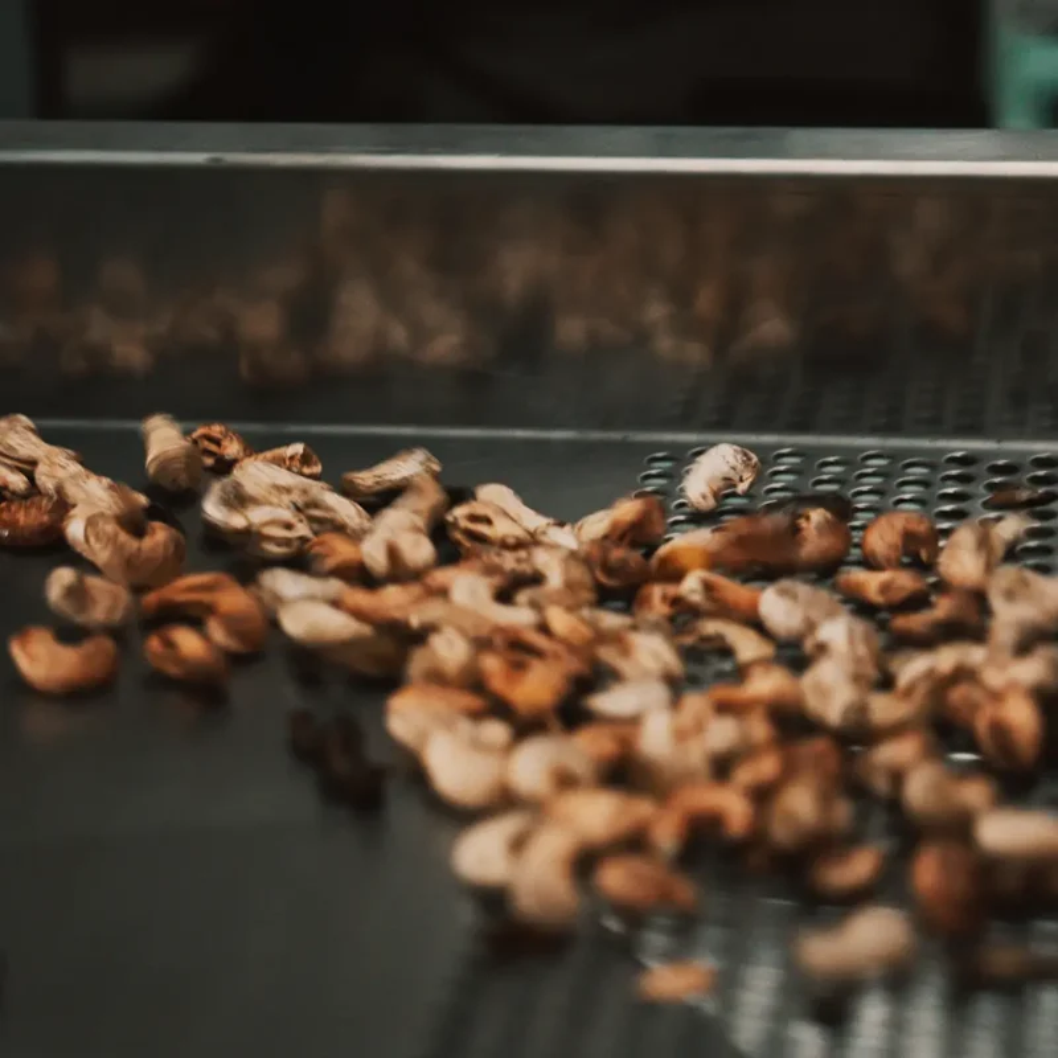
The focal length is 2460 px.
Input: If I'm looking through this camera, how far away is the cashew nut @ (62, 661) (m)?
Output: That's 0.537 metres.
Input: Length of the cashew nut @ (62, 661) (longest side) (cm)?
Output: I'd guess 2.4 centimetres.
